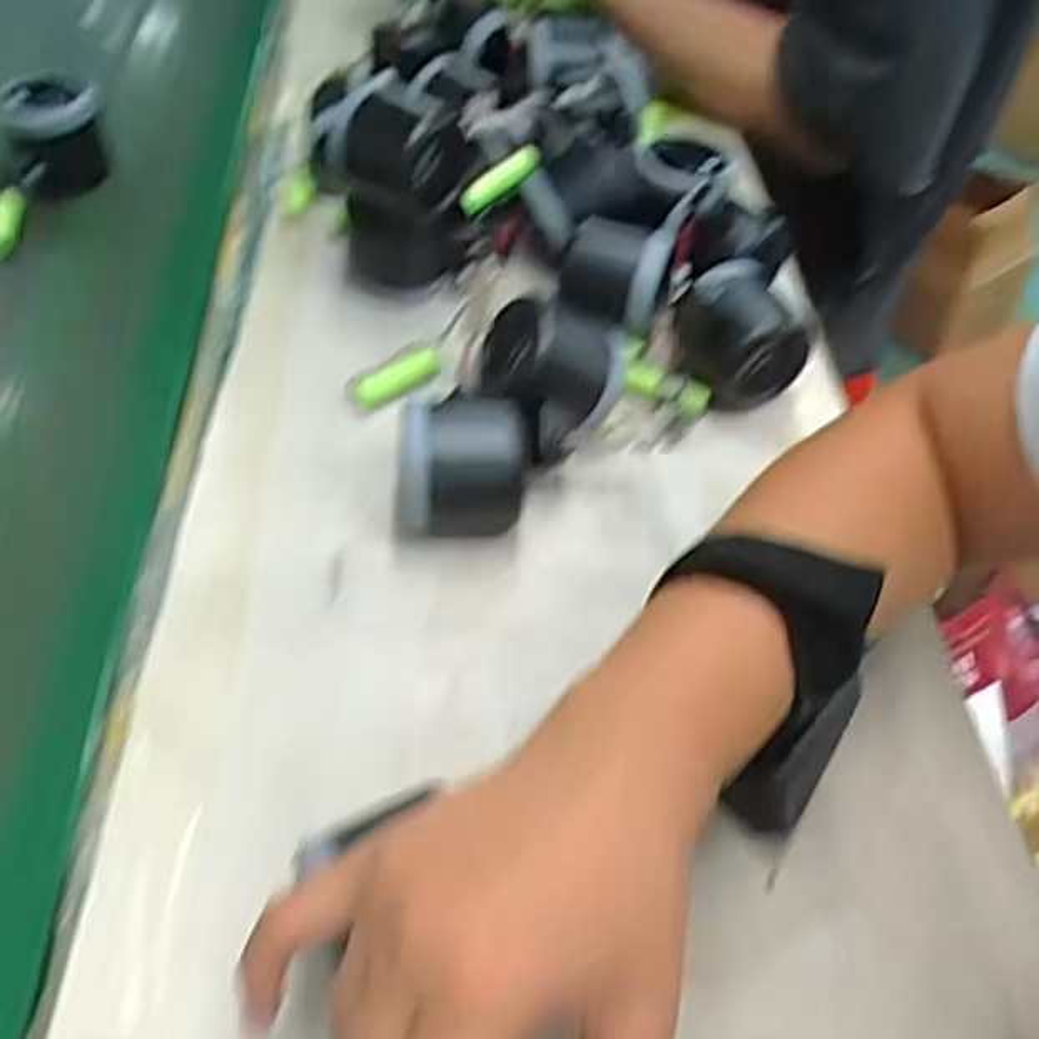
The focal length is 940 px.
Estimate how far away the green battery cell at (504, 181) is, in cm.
53.1
